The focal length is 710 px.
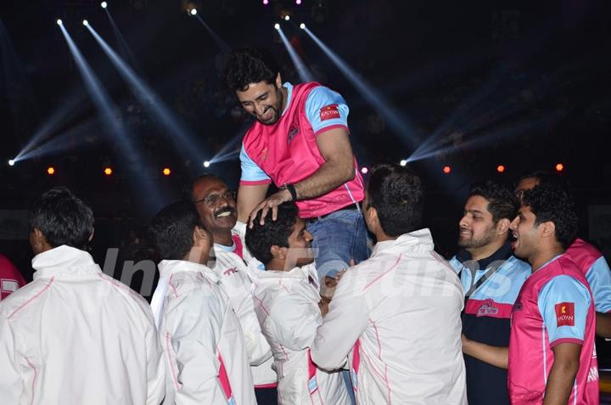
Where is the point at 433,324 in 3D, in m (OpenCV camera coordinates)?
(0.56, 0.54, 3.13)

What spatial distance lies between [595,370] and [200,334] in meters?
1.87

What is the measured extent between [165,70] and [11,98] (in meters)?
2.79

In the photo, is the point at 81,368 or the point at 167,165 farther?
the point at 167,165

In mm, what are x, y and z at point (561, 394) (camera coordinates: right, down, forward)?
(1089, 816, 3035)

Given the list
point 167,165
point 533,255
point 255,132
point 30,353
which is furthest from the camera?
point 167,165

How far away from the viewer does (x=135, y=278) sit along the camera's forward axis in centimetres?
1014

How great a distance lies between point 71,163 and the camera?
1151cm

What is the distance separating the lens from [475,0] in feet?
45.9

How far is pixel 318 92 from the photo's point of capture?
12.9 ft

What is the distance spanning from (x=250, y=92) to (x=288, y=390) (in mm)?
1582

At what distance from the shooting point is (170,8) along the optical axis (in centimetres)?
1367

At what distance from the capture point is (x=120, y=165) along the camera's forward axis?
11.9 m

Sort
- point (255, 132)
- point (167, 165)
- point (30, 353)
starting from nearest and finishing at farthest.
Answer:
point (30, 353), point (255, 132), point (167, 165)

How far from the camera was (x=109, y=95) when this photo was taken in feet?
41.9

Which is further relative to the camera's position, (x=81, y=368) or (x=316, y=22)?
(x=316, y=22)

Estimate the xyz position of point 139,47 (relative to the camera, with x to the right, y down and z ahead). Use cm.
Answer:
(-316, -294, 1358)

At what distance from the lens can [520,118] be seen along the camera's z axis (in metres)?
12.6

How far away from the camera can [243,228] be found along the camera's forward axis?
14.7 feet

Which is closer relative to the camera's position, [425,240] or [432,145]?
[425,240]

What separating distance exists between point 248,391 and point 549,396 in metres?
1.41

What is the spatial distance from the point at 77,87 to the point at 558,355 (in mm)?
11395

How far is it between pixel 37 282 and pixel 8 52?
1110cm
